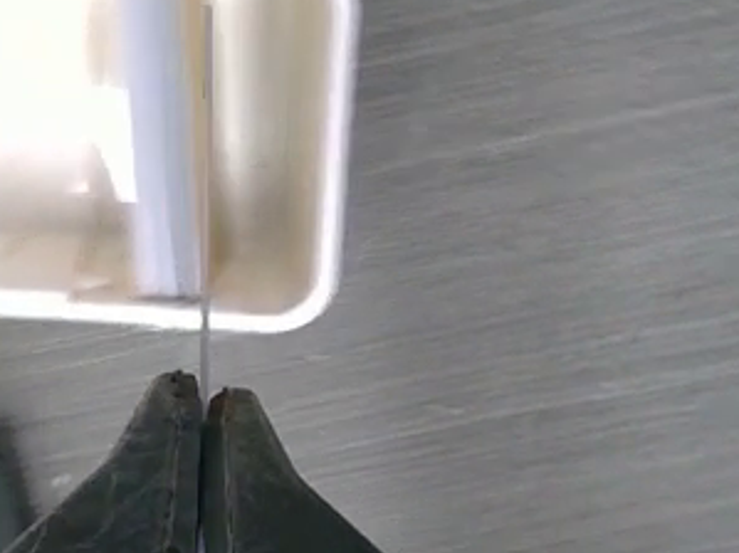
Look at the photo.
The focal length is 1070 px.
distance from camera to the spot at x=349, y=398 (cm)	36
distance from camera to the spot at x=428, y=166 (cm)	34
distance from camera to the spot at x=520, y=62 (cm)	34
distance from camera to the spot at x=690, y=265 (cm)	36
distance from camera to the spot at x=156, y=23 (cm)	28
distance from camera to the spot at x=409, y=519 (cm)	38
